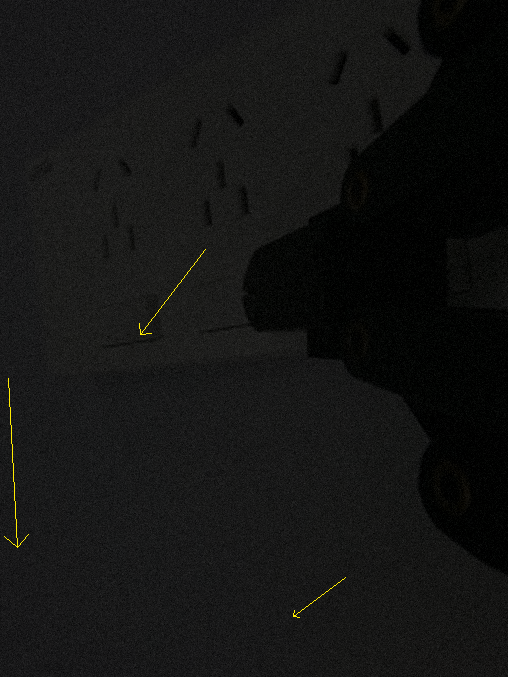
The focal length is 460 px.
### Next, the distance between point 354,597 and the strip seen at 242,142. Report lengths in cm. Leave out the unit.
13.5

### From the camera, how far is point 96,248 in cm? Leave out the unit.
15.5

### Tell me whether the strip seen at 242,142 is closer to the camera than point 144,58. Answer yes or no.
yes

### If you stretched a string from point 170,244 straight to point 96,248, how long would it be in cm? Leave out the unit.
3.4

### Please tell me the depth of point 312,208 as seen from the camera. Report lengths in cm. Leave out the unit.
11.1

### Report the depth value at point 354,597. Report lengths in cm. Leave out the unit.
13.8

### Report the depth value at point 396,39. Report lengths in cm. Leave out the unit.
10.0

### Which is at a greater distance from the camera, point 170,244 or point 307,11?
point 170,244

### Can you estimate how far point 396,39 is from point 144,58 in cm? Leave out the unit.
11.0

